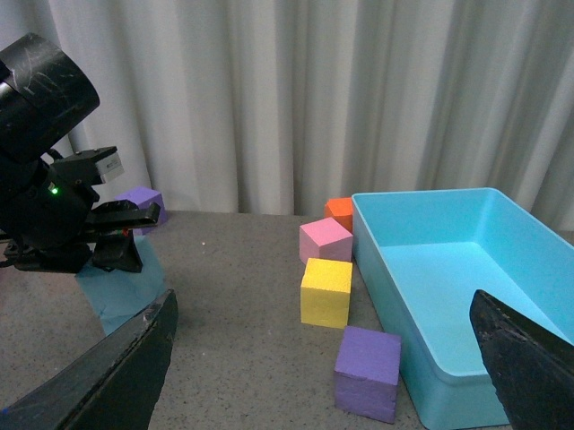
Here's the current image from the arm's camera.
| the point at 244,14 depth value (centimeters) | 56 |
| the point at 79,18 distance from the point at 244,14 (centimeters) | 24 |
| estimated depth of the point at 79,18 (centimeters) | 52 |
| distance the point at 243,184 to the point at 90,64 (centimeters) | 32 |
